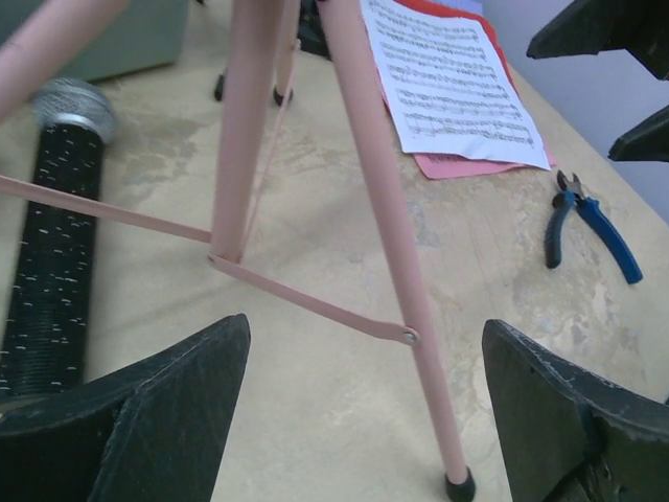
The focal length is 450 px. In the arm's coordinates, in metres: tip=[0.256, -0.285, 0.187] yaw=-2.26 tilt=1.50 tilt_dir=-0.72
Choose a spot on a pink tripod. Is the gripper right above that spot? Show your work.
Pink tripod: pixel (63, 26)
Going straight down, the gripper lands at: (278, 454)
Error right in the image ≈ -0.115 m
Error up in the image ≈ 0.080 m
Image right, in the arm's axes = (cos(yaw), sin(yaw)) = (cos(-2.26), sin(-2.26)) = (-0.636, -0.772)
Image up, in the arm's axes = (-sin(yaw), cos(yaw)) = (0.772, -0.636)
Move = error right × image right + error up × image up = -0.115 × (-0.636, -0.772) + 0.080 × (0.772, -0.636) = (0.135, 0.038) m
New position = tip + move = (0.256, -0.285) + (0.135, 0.038) = (0.391, -0.247) m
Length of the move = √(0.135² + 0.038²) = 0.140 m
Lined up (within 0.02 m)? 0.140 ≥ 0.02, so no
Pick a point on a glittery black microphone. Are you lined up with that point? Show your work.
Glittery black microphone: pixel (41, 371)
Going straight down, the gripper lands at: (278, 454)
Error right in the image ≈ -0.132 m
Error up in the image ≈ 0.021 m
Image right, in the arm's axes = (cos(yaw), sin(yaw)) = (cos(-2.26), sin(-2.26)) = (-0.636, -0.772)
Image up, in the arm's axes = (-sin(yaw), cos(yaw)) = (0.772, -0.636)
Move = error right × image right + error up × image up = -0.132 × (-0.636, -0.772) + 0.021 × (0.772, -0.636) = (0.100, 0.089) m
New position = tip + move = (0.256, -0.285) + (0.100, 0.089) = (0.356, -0.196) m
Length of the move = √(0.100² + 0.089²) = 0.134 m
Lined up (within 0.02 m)? 0.134 ≥ 0.02, so no
